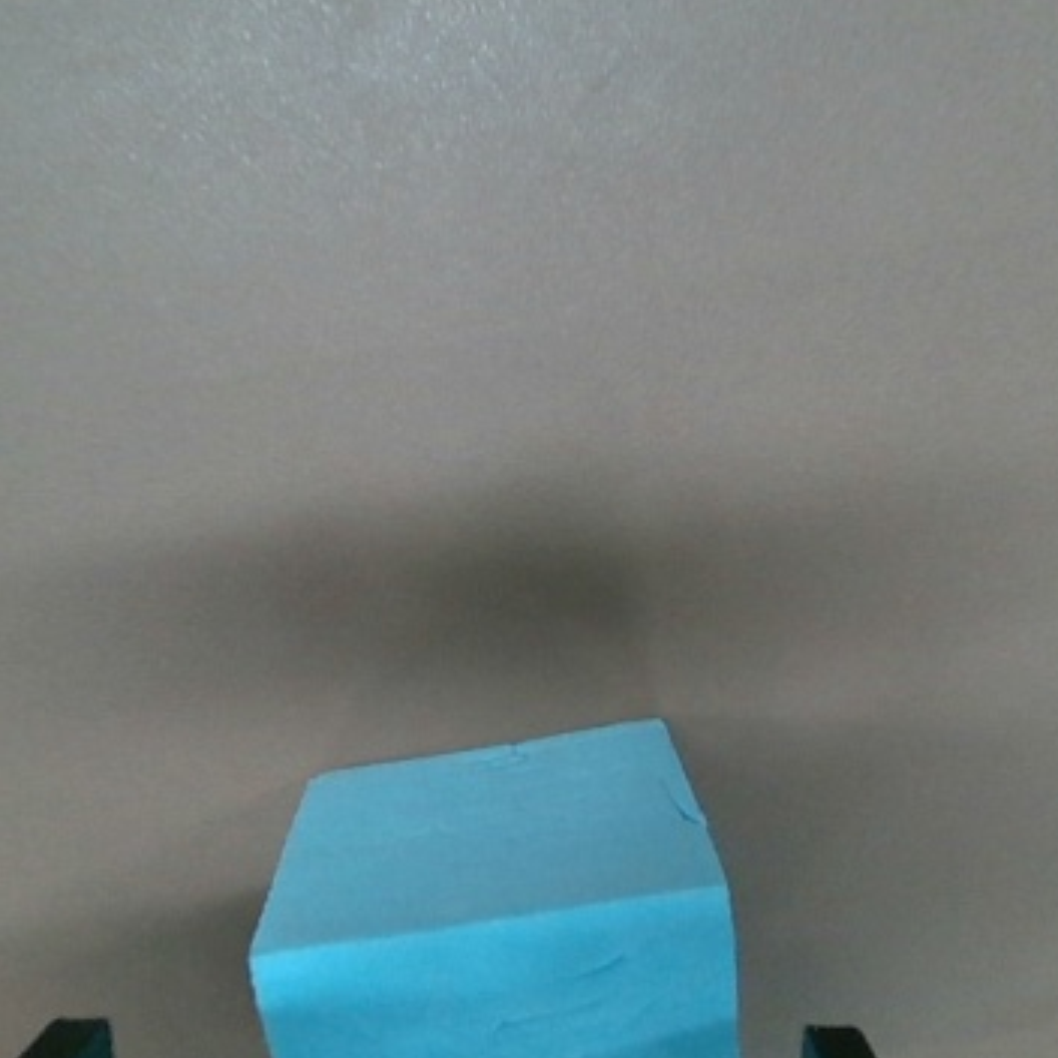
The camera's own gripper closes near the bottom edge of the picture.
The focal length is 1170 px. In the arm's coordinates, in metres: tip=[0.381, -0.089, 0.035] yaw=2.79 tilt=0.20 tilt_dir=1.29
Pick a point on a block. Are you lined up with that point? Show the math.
Block: at (497, 987)
Going straight down, the gripper lands at: (462, 1051)
Error right in the image ≈ 0.006 m
Error up in the image ≈ 0.018 m
Image right, in the arm's axes = (cos(yaw), sin(yaw)) = (cos(2.79), sin(2.79)) = (-0.939, 0.344)
Image up, in the arm's axes = (-sin(yaw), cos(yaw)) = (-0.344, -0.939)
Move = error right × image right + error up × image up = 0.006 × (-0.939, 0.344) + 0.018 × (-0.344, -0.939) = (-0.012, -0.015) m
Target = tip + move = (0.381, -0.089) + (-0.012, -0.015) = (0.369, -0.104) m
Length of the move = √((-0.012)² + (-0.015)²) = 0.019 m
Lined up (within 0.02 m)? 0.019 < 0.02, so yes
